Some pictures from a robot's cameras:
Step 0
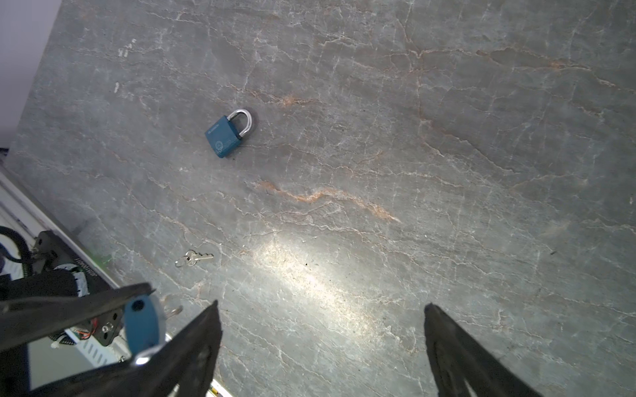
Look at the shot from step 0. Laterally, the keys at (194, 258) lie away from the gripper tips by 7 in to the left.
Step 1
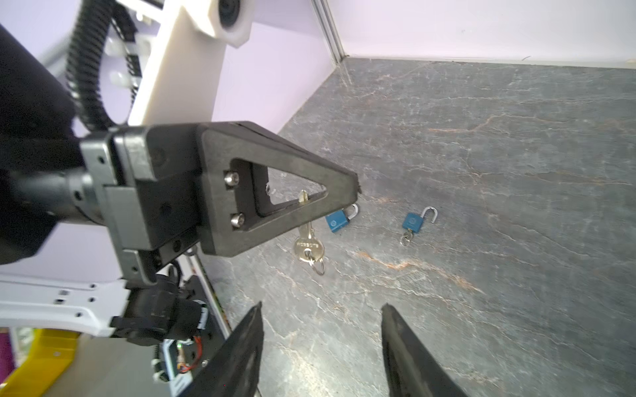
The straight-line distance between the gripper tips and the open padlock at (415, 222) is 12 in.
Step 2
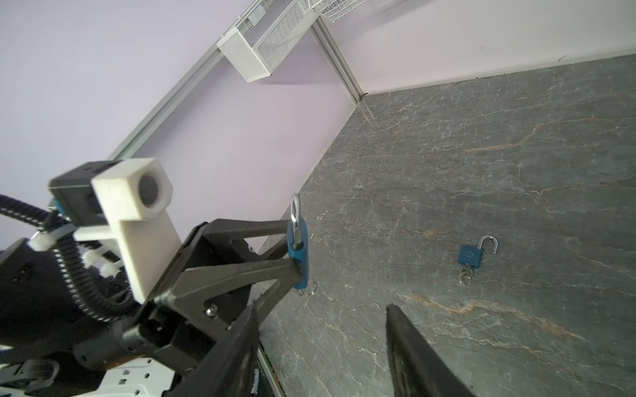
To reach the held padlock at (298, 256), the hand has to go left.
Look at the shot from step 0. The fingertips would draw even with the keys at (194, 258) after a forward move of 7 in.
